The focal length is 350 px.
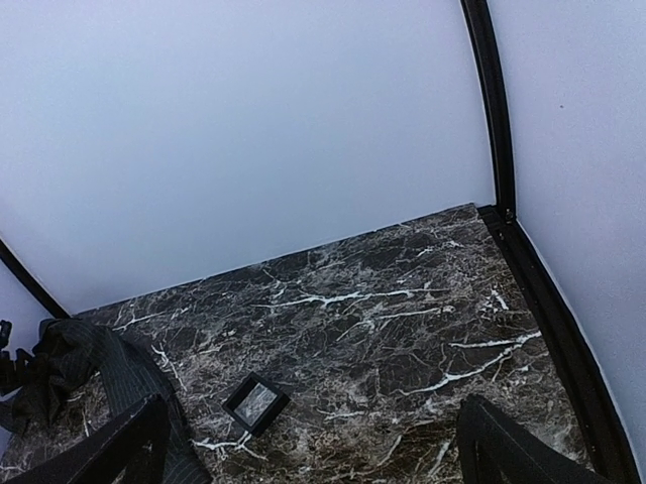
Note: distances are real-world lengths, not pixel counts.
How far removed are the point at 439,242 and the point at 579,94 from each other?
0.330 metres

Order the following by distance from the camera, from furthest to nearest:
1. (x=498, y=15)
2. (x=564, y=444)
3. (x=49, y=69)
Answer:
1. (x=49, y=69)
2. (x=498, y=15)
3. (x=564, y=444)

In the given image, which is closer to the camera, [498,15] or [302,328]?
[498,15]

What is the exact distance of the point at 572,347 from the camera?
0.328 meters

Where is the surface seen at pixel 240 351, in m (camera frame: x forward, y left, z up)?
(0.519, 0.115, -0.171)

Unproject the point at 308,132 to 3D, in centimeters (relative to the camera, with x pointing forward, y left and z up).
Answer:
(52.3, 0.8, 17.3)

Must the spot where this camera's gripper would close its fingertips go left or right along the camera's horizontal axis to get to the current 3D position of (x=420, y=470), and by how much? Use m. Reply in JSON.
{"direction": "right", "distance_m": 0.109}

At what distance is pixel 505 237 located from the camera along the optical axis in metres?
0.504

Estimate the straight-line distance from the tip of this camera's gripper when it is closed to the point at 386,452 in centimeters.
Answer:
29.7

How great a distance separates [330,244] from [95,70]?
0.531 meters

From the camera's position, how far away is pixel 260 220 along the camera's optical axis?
62.8 centimetres

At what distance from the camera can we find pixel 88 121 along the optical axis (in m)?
0.511

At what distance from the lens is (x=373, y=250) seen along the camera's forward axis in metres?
0.583

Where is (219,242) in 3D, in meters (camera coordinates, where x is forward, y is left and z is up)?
(0.664, 0.186, 0.001)

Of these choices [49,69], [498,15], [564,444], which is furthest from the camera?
[49,69]

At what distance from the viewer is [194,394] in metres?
0.479

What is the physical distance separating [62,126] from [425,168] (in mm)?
676

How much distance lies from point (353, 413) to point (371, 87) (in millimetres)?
446

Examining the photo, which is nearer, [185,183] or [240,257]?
[185,183]

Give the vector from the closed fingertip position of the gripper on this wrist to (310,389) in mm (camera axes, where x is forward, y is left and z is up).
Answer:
(328, 5, -139)

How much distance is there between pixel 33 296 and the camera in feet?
2.590

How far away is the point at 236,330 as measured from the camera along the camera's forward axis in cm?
56.0

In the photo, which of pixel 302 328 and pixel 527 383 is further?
pixel 302 328

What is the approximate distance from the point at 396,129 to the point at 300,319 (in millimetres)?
332

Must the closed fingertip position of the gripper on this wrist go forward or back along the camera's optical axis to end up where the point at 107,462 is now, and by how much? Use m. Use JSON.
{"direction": "back", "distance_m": 0.036}

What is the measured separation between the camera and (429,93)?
47.0 centimetres

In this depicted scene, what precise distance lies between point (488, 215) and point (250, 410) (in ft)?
1.614
